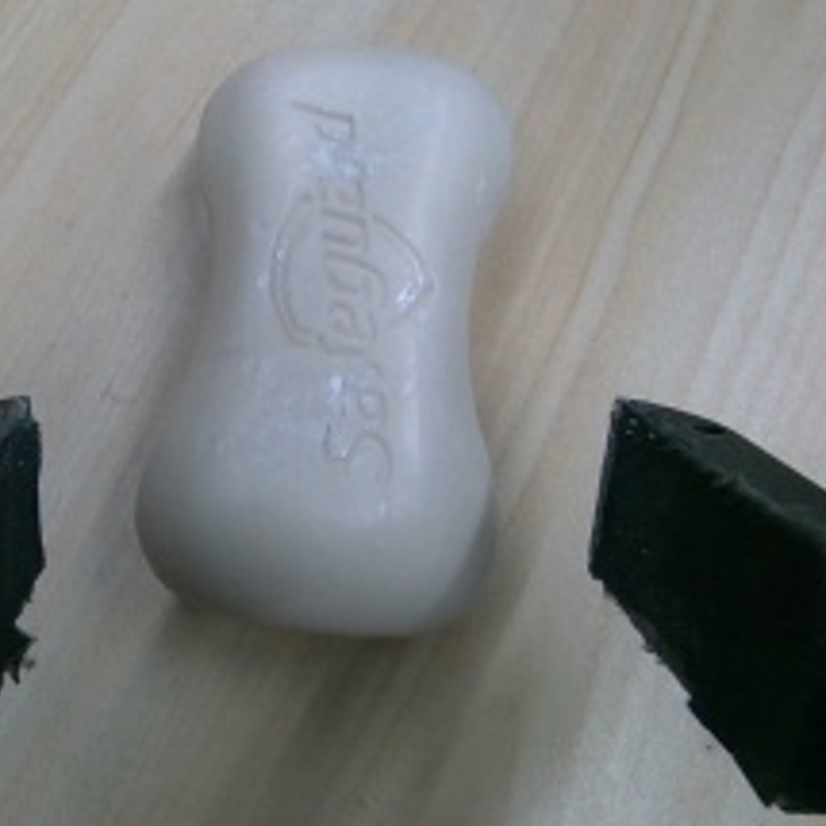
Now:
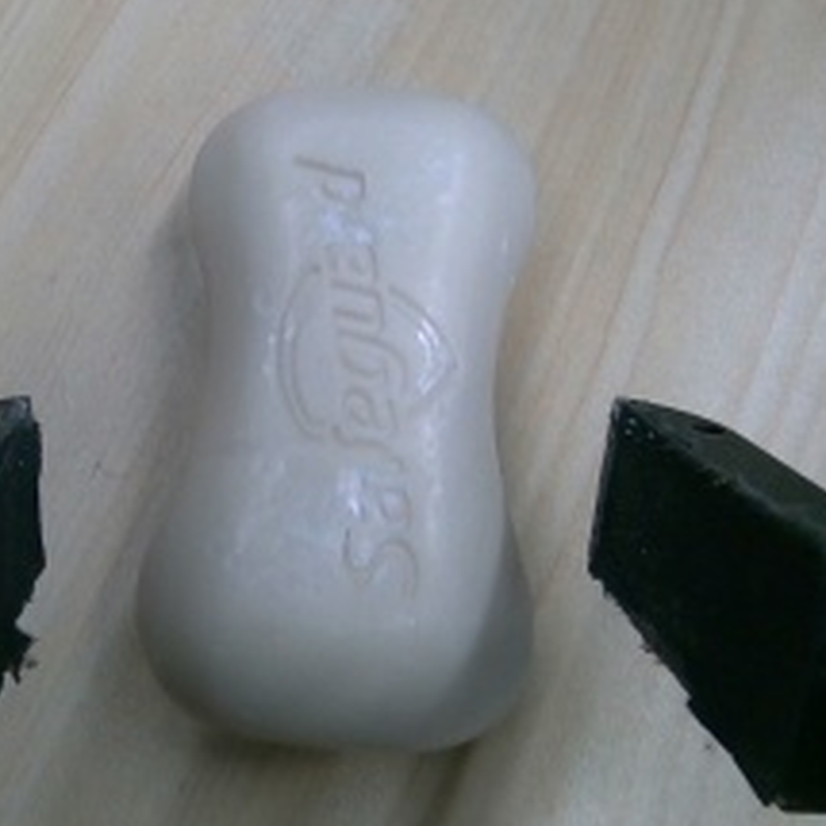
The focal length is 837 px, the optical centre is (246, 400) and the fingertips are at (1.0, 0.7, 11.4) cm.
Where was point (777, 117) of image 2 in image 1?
[747, 90]
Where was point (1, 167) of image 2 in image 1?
[27, 122]
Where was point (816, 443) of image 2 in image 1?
[772, 386]
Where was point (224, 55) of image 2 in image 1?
[235, 27]
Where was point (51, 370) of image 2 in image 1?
[66, 306]
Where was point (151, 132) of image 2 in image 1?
[165, 94]
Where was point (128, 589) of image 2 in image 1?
[129, 501]
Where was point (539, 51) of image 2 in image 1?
[527, 27]
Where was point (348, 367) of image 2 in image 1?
[334, 284]
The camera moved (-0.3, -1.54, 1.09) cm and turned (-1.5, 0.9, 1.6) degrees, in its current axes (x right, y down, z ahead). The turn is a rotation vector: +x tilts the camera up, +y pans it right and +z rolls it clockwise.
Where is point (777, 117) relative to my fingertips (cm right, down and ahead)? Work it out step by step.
In image 1: (747, 90)
Lens distortion: small
Without the rotation = (747, 90) rotated by (1.5, -0.9, -1.6) degrees = (725, 54)
Parallax in y = 54 - 117 = -63 px
Pixels from centre = 54 - 400 = -346 px
Depth = (focal length * move down - pixels from centre * move ahead) / parallax = (837 * (-1.54) - (-346) * 1.09) / (-63) = (-1288.98 - (-377.14)) / (-63) = -911.84 / (-63) = 14.5 cm
Right of the camera = (x - centre x) * depth / focal length = (777 - 246) * 14.5 / 837 = 9.2 cm
Down from the camera = (y - centre y) * depth / focal length = (117 - 400) * 14.5 / 837 = -4.9 cm
From the fingertips = (right, down, depth) - fingertips = (9.2, -4.9, 14.5) - (1.0, 0.7, 11.4) = (8.2, -5.6, 3.1) cm
Would closing now pinch that exact spot? no
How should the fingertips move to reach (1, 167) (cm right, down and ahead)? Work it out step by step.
In image 1: (27, 122)
Lens distortion: small
Without the rotation = (27, 122) rotated by (1.5, -0.9, -1.6) degrees = (3, 103)
Parallax in y = 103 - 167 = -64 px
Pixels from centre = 103 - 400 = -297 px
Depth = (focal length * move down - pixels from centre * move ahead) / parallax = (837 * (-1.54) - (-297) * 1.09) / (-64) = (-1288.98 - (-323.73)) / (-64) = -965.25 / (-64) = 15.1 cm
Right of the camera = (x - centre x) * depth / focal length = (1 - 246) * 15.1 / 837 = -4.4 cm
Down from the camera = (y - centre y) * depth / focal length = (167 - 400) * 15.1 / 837 = -4.2 cm
From the fingertips = (right, down, depth) - fingertips = (-4.4, -4.2, 15.1) - (1.0, 0.7, 11.4) = (-5.4, -4.9, 3.7) cm
Would closing now pinch that exact spot? no
